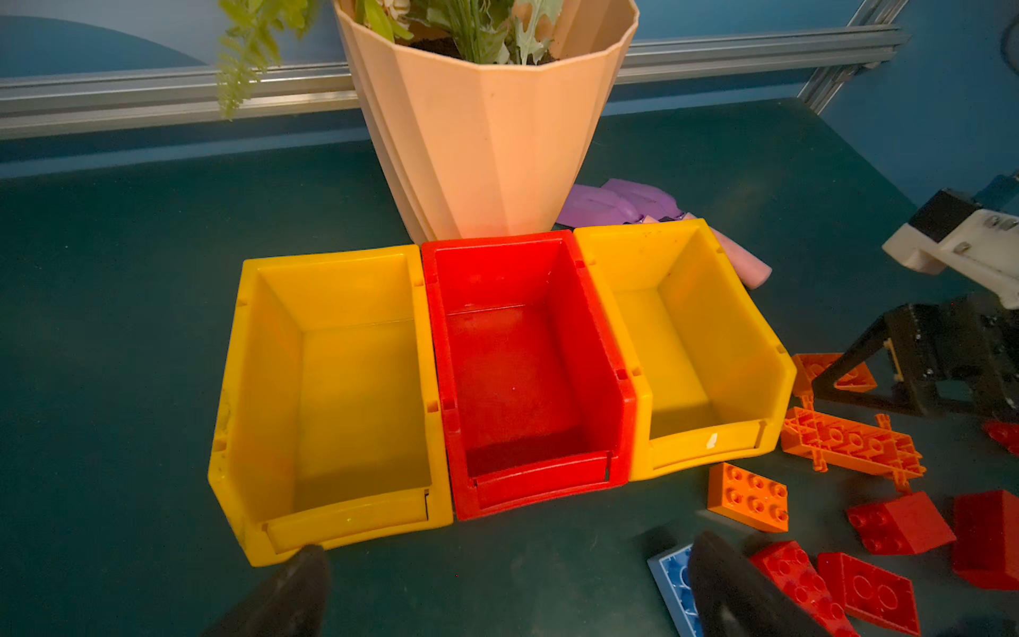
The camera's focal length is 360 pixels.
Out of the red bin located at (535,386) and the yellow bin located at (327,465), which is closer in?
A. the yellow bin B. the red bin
A
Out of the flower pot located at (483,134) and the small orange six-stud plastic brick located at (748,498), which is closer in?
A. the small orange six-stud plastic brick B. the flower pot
B
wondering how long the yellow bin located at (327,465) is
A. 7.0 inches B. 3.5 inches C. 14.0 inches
A
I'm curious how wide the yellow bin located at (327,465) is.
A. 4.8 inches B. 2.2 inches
A
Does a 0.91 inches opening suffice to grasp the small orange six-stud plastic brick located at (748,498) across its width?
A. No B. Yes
A
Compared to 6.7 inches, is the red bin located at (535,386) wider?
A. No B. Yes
A
